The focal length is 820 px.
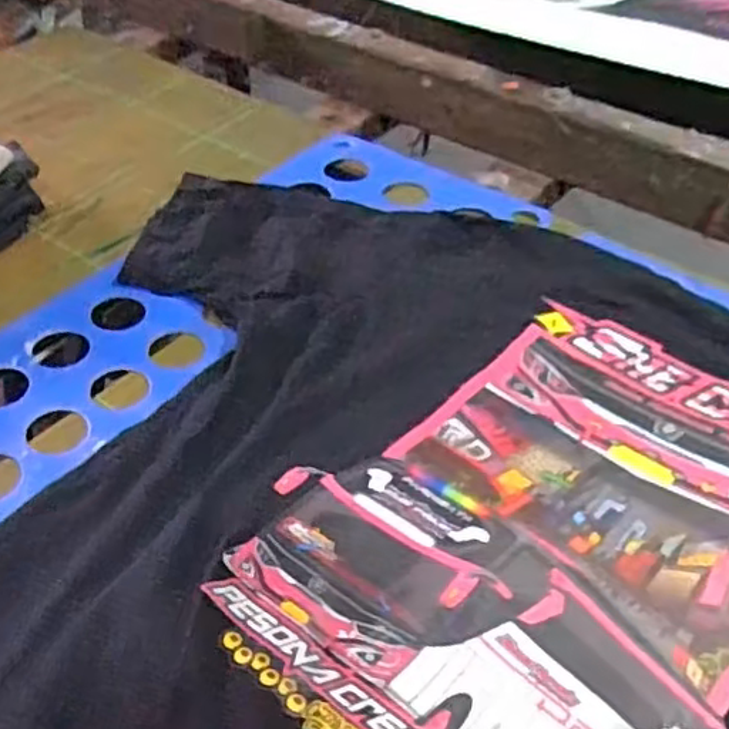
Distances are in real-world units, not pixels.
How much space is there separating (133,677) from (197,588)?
5.8 centimetres

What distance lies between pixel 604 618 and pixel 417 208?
14.73 inches

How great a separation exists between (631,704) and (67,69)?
2.719 ft

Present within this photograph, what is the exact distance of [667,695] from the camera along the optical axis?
0.41 m

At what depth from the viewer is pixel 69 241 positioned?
0.67 meters

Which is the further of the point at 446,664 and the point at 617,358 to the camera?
the point at 617,358

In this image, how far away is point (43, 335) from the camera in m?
0.56

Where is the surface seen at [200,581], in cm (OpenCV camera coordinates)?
(-8.6, 11.3, 41.1)

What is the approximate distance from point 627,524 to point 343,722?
0.650ft

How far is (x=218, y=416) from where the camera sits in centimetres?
49.8

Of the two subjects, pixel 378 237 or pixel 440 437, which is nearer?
pixel 440 437

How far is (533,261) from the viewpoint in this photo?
2.172ft

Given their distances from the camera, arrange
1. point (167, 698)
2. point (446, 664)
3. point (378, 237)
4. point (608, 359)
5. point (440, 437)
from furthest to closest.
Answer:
point (378, 237), point (608, 359), point (440, 437), point (446, 664), point (167, 698)

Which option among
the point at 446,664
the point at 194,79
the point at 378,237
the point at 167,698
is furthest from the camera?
the point at 194,79

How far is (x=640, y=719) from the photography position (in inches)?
15.75

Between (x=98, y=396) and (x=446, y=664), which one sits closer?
(x=446, y=664)

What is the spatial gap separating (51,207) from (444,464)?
40.4cm

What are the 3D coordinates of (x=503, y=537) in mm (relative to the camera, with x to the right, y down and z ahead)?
(72, 96, 462)

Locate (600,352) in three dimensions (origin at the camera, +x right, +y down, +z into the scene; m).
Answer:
(0.150, -0.003, 0.601)

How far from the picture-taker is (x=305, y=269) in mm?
624

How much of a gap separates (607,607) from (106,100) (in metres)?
0.67

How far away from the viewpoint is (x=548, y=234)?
688mm

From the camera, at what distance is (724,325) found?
628 millimetres
